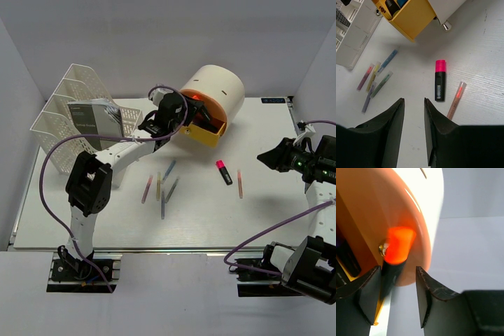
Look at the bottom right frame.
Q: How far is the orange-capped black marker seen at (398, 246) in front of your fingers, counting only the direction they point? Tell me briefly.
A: 1.0 cm in the pointing direction.
